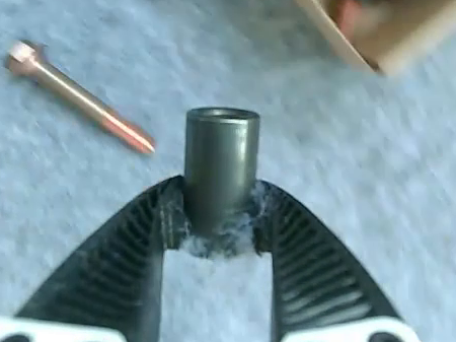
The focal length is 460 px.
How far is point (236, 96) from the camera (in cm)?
21.1
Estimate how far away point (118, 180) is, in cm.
21.9
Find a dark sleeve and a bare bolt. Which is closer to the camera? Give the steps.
Dark sleeve: at (223, 155), depth ≈ 9.9 cm
Bare bolt: at (81, 97), depth ≈ 20.6 cm
Comparison: 9.9 < 20.6
Answer: dark sleeve
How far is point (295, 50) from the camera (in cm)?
20.7
